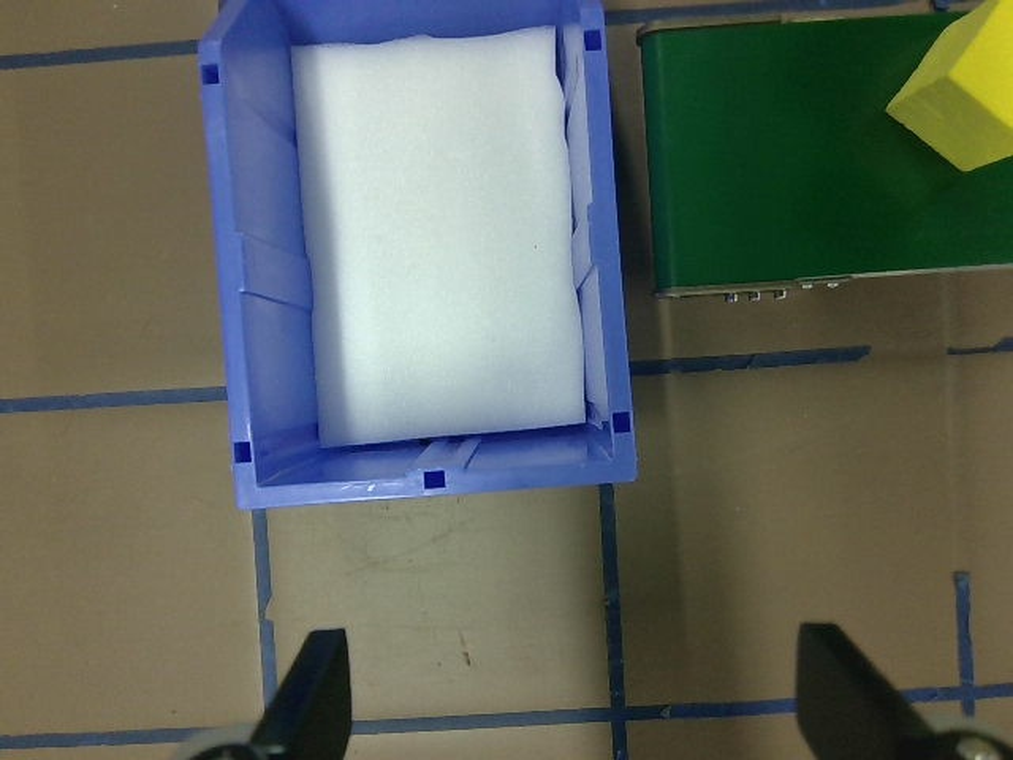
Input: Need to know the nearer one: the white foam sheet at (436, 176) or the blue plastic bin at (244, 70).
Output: The blue plastic bin
